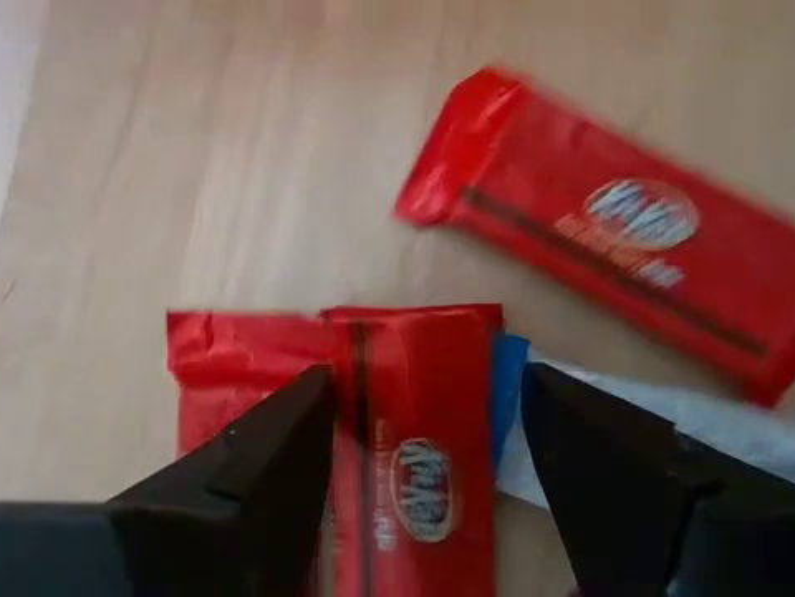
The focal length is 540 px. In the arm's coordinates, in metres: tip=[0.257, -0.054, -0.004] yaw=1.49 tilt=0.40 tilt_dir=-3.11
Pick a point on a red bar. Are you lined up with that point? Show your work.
Red bar: at (406, 448)
Going straight down, the gripper lands at: (426, 397)
Offset right in the image ≈ -0.004 m
Offset up in the image ≈ -0.010 m
Image right, in the arm's axes = (cos(yaw), sin(yaw)) = (cos(1.49), sin(1.49)) = (0.081, 0.997)
Image up, in the arm's axes = (-sin(yaw), cos(yaw)) = (-0.997, 0.081)
Move = offset right × image right + offset up × image up = -0.004 × (0.081, 0.997) + (-0.010) × (-0.997, 0.081) = (0.010, -0.005) m
New position = tip + move = (0.257, -0.054) + (0.010, -0.005) = (0.267, -0.059) m
Distance to move = √(0.010² + (-0.005)²) = 0.011 m
Lined up (within 0.02 m)? 0.011 < 0.02, so yes
